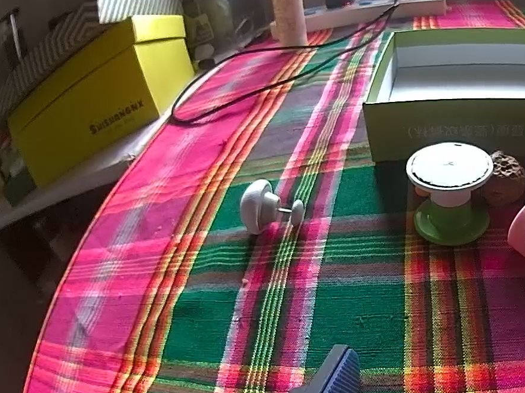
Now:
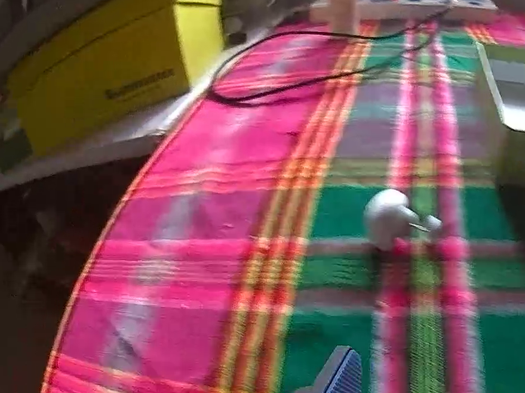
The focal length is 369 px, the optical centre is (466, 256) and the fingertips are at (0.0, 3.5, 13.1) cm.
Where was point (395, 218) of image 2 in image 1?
[255, 206]
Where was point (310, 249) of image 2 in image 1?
[206, 240]
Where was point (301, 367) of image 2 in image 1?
[181, 335]
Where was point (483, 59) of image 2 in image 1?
[386, 46]
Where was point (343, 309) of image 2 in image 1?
[216, 287]
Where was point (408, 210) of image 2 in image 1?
[275, 198]
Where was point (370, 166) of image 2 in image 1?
[273, 163]
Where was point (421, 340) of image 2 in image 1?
[266, 311]
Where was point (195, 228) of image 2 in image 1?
[138, 233]
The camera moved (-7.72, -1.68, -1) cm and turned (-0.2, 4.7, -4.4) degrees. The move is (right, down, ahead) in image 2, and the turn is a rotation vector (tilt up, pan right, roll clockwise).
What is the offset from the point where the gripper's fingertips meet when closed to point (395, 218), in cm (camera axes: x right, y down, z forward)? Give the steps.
Match in image 1: (255, 206)
Lens distortion: too large to triangulate
Depth by eye ≈ 15.0 cm
Right of the camera = (x - centre x) · depth / focal length = (395 - 466) · 15.0 / 369 = -2.9 cm
Down from the camera = (y - centre y) · depth / focal length = (218 - 256) · 15.0 / 369 = -1.5 cm
Offset = (right, down, depth) - fingertips = (-2.9, -1.5, 15.0) - (0.0, 3.5, 13.1) = (-2.9, -5.0, 1.9) cm
Between the fingers? no
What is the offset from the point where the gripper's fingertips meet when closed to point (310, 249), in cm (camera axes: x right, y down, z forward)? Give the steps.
Match in image 1: (206, 240)
Lens distortion: too large to triangulate
Depth by eye ≈ 15.8 cm
Right of the camera ≈ -7.1 cm
Down from the camera ≈ -0.3 cm
Offset = (right, down, depth) - fingertips = (-7.1, -0.3, 15.8) - (0.0, 3.5, 13.1) = (-7.1, -3.8, 2.7) cm
Between the fingers? no
